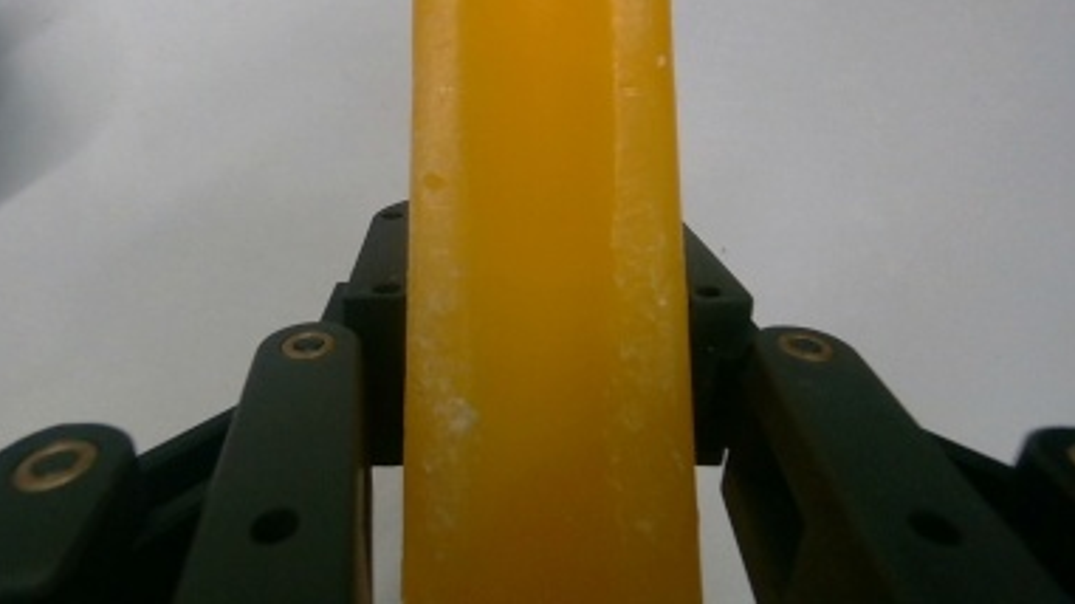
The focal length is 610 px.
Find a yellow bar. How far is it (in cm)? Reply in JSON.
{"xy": [551, 517], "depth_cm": 6.9}
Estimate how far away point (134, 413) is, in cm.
17.9
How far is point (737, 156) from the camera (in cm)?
21.0
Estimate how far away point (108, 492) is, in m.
0.06
